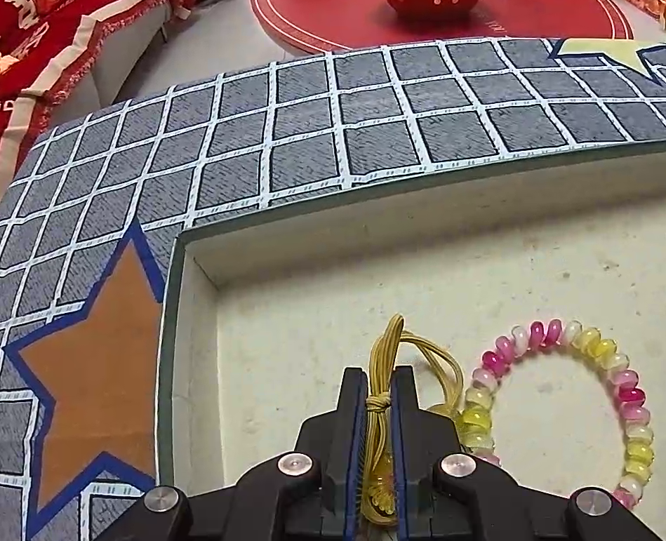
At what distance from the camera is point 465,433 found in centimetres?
11.8

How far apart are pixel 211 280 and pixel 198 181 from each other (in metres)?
0.080

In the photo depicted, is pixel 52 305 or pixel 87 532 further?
pixel 52 305

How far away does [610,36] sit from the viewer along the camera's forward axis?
0.477 metres

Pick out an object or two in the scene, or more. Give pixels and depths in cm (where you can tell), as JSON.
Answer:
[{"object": "counter", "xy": [306, 126], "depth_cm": 23.3}, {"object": "shallow cream tray", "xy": [518, 183], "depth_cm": 14.8}, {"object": "yellow cord bracelet", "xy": [378, 384]}]

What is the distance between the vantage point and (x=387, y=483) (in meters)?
0.115

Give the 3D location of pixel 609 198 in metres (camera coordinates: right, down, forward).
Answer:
(0.116, -0.031, 0.154)

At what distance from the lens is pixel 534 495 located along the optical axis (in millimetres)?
69

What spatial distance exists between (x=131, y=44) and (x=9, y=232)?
4.692 feet

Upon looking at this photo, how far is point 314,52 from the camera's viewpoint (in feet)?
1.750

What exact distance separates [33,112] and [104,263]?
35.06 inches

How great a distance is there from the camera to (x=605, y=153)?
0.467ft

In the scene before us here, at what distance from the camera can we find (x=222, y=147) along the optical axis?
0.779 ft

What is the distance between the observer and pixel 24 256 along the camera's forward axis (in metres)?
0.222

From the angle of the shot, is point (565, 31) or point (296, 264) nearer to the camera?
point (296, 264)

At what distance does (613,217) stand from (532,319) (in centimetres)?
6.7

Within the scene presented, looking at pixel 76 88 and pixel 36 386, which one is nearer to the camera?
pixel 36 386

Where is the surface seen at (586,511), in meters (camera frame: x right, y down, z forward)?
(0.043, 0.043, 0.058)
